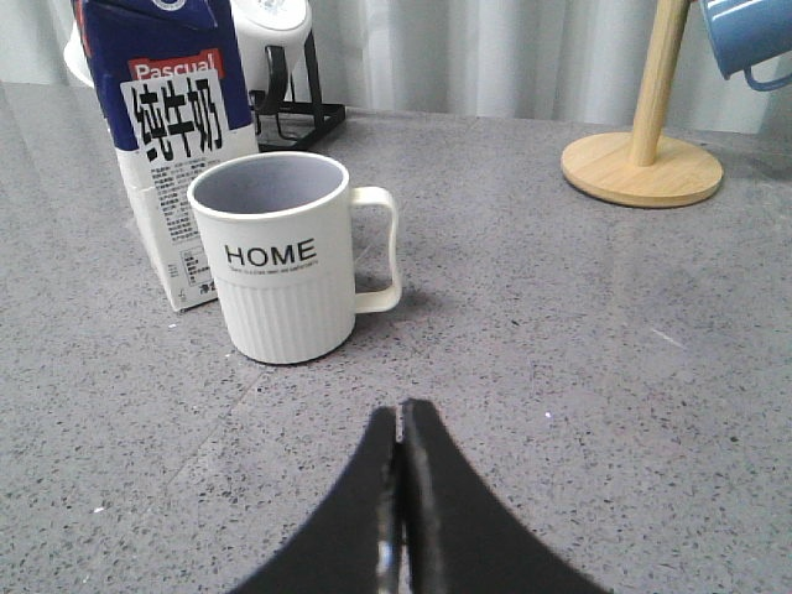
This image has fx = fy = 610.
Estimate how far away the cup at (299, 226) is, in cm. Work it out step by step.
Physical size: about 11.5 cm
Edge pixels: (277, 152), (335, 347)
Apparent size = sqrt((335 - 277)^2 + (347 - 152)^2) = 203 px
Distance = focal length * physical size / apparent size = 610 * 11.5 / 203 = 34.6 cm
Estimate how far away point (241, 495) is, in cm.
27.2
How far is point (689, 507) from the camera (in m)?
0.255
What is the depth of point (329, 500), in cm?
8.1
